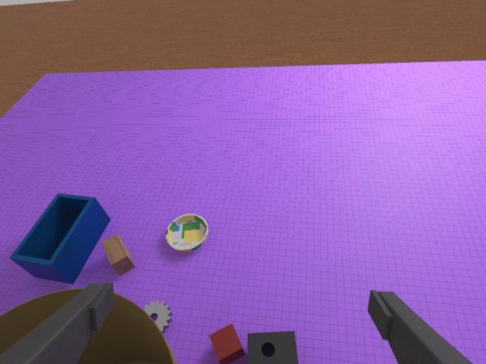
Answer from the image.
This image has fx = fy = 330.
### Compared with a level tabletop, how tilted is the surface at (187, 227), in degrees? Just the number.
0

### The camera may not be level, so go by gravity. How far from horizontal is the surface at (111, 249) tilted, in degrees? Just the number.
0

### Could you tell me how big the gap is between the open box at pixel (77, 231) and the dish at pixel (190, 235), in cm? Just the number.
14

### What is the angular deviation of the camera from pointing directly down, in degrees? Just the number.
42

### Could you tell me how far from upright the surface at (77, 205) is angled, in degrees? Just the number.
0

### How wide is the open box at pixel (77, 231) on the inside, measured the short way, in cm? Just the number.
7

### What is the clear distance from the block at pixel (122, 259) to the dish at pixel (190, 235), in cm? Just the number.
7

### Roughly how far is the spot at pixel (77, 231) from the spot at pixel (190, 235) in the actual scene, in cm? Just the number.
20

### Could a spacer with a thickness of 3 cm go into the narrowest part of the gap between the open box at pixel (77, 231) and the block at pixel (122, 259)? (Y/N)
Y

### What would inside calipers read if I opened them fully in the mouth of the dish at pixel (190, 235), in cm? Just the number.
7

